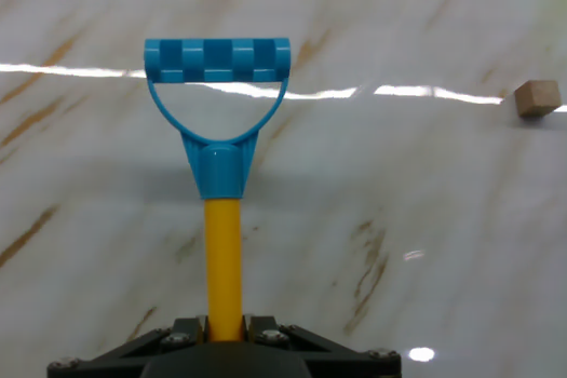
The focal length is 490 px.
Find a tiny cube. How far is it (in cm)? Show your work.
Pixel: (536, 97)
Edges: (535, 80), (541, 117)
Apparent size = √((541 - 535)² + (117 - 80)²) = 37 px
Physical size ≈ 2.7 cm
Depth = focal length · physical size / apparent size = 490 · 2.7 / 37 = 35.8 cm
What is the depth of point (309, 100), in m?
0.34
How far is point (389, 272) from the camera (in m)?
0.32
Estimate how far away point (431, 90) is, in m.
0.35
